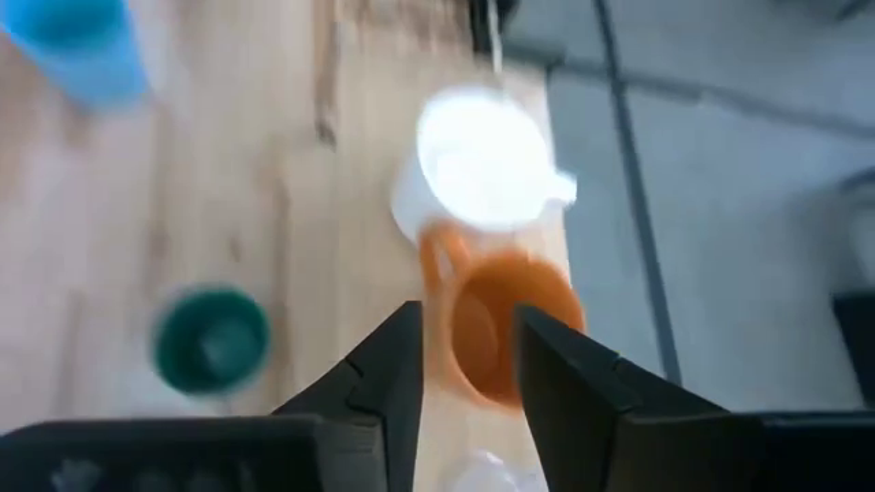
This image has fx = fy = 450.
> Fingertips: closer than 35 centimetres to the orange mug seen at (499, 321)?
yes
